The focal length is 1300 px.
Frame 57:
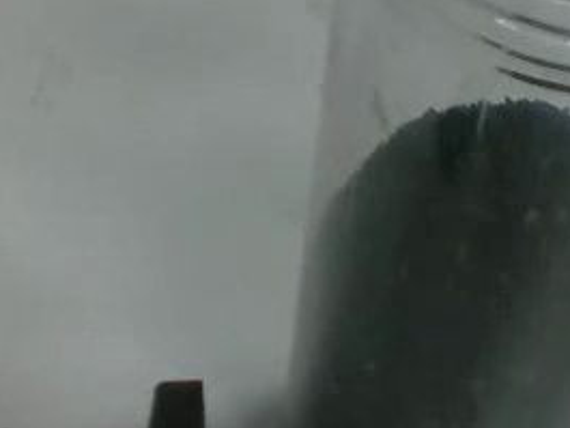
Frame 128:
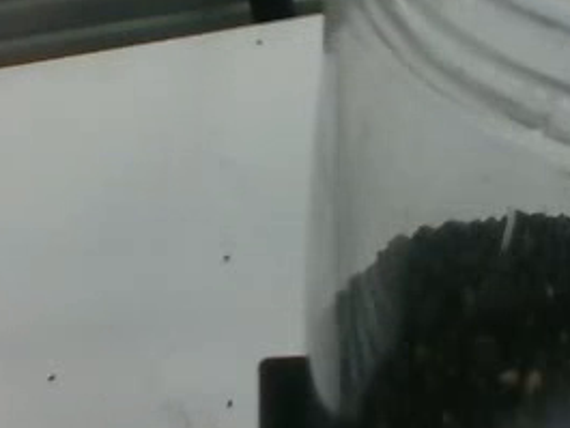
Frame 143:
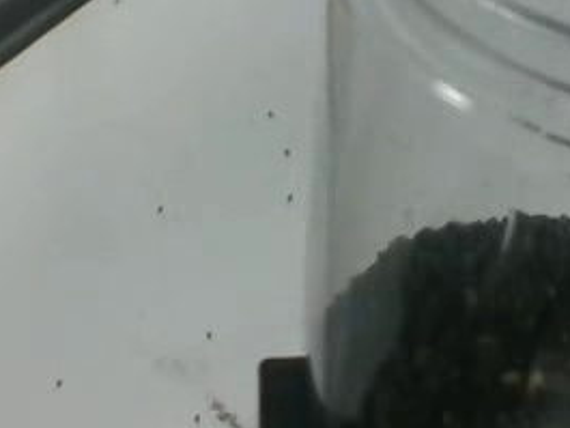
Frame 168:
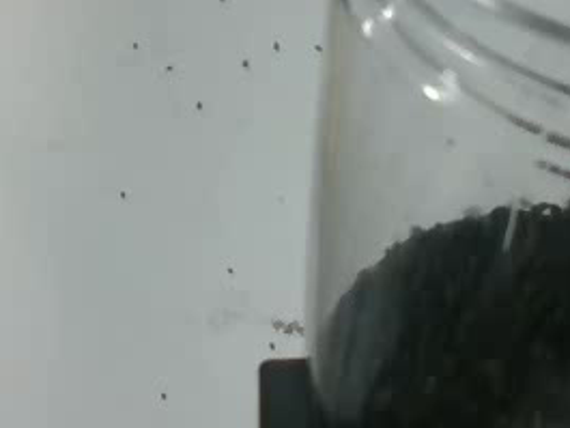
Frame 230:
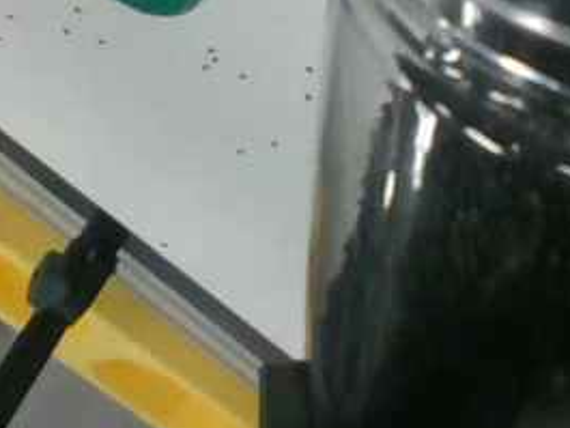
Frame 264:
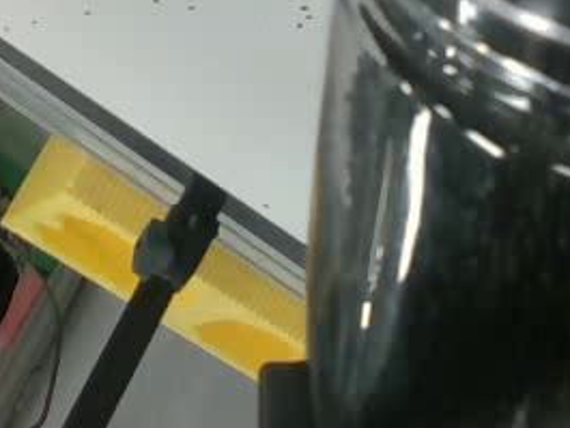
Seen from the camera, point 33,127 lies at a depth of 226.2 cm.
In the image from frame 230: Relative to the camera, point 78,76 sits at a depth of 57.9 cm.
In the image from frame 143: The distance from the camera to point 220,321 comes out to 53.7 cm.
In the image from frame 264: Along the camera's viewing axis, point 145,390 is 193.4 cm out.
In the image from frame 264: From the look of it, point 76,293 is 253.7 cm from the camera.
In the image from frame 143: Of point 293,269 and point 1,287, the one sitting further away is point 1,287.
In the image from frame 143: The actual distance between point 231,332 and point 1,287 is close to 13.9 cm.
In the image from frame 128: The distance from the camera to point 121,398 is 51.2 cm.
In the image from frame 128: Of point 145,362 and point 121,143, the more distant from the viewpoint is point 121,143.
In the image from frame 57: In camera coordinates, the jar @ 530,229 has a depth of 18.2 cm.
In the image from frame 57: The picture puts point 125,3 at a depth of 39.4 cm.
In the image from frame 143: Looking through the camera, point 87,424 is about 54.7 cm away.
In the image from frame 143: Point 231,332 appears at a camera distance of 53.2 cm.
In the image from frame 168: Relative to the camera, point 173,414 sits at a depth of 55.7 cm.
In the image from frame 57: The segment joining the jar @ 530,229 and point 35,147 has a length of 20.4 cm.
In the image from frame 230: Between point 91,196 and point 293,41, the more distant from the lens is point 91,196.
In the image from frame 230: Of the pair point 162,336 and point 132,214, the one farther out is point 162,336.
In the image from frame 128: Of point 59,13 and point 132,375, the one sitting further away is point 59,13.
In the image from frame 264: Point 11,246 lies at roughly 153.4 cm from the camera.
